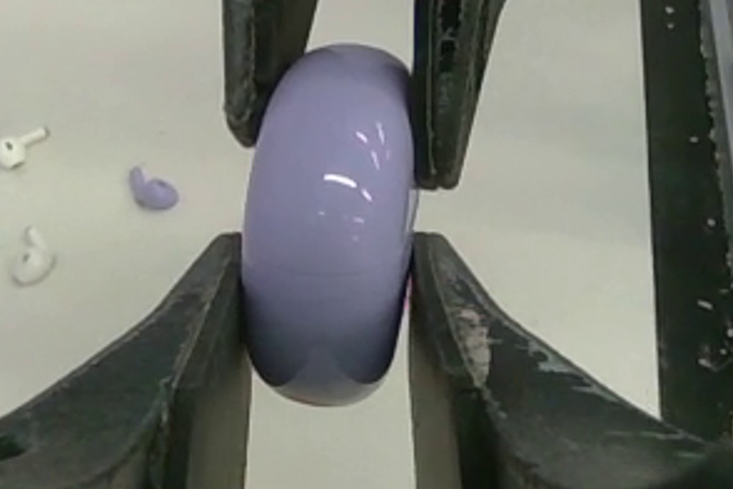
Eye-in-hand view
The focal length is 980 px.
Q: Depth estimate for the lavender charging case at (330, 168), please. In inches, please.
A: 4.7 inches.
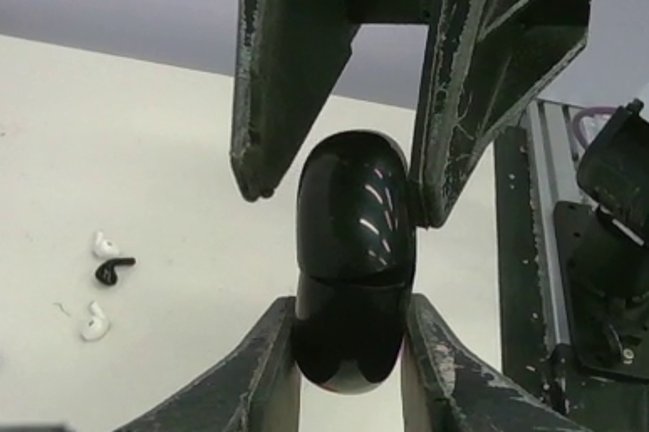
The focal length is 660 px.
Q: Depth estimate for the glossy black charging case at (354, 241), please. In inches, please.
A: 4.7 inches.
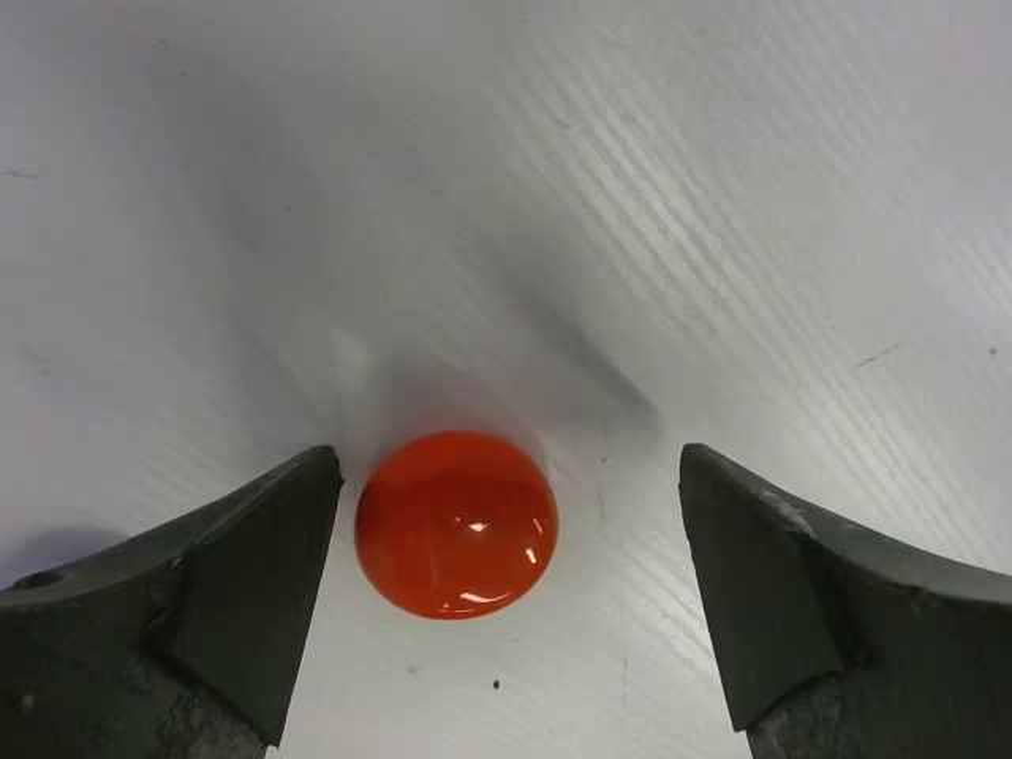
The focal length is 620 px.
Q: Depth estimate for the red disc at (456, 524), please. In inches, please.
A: 5.5 inches.
